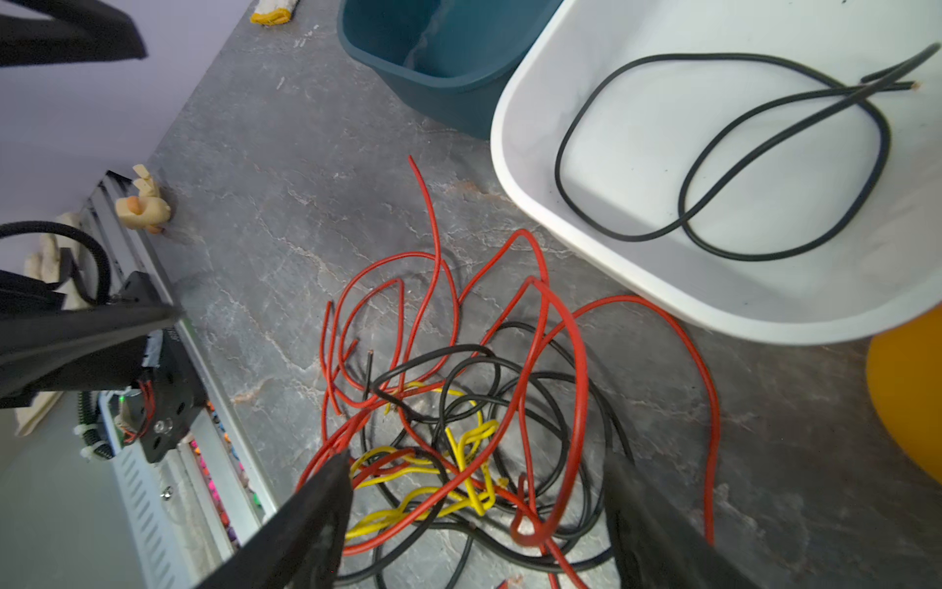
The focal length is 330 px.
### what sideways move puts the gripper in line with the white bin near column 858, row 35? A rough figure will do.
19 centimeters right

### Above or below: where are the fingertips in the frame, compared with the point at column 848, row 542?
above

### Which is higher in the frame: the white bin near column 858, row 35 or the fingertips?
the white bin near column 858, row 35

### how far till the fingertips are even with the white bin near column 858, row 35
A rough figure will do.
14 centimeters

